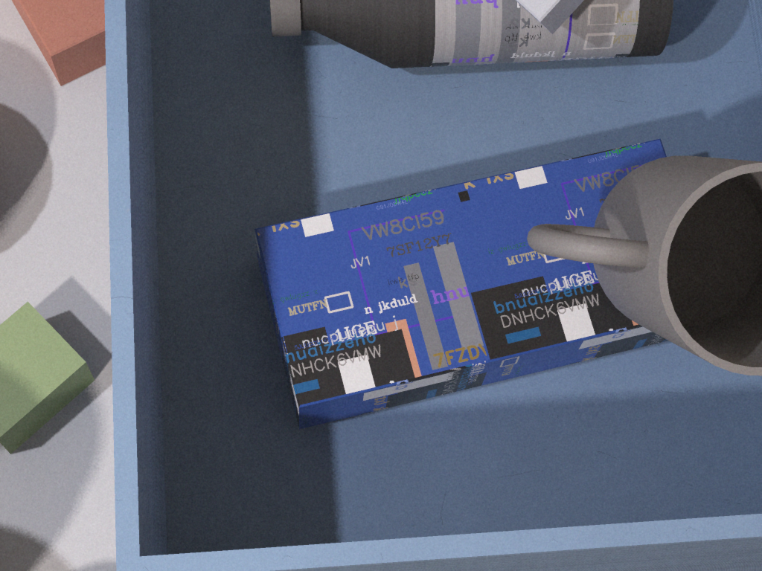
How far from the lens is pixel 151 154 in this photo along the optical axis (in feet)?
2.223

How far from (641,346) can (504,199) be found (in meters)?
0.091

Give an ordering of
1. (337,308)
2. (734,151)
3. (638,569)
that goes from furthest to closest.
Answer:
(734,151) → (337,308) → (638,569)

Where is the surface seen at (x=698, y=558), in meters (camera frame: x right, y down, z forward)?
(0.119, 0.102, 0.574)

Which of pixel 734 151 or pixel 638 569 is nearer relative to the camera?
pixel 638 569

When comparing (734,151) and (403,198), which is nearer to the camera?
(403,198)

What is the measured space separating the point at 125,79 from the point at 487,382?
0.671 feet

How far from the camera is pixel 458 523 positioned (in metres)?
0.648

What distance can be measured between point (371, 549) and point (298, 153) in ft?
0.764

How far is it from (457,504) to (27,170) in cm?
24.4

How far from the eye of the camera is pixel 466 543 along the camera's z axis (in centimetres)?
52.8

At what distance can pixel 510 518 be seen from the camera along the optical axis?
0.650 m

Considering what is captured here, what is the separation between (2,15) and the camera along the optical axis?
2.360 feet

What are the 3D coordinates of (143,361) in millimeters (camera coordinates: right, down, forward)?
(-90, 29, 581)

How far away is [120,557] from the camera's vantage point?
0.521 metres

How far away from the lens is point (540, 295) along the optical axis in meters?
0.642

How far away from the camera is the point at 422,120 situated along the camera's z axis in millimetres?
708
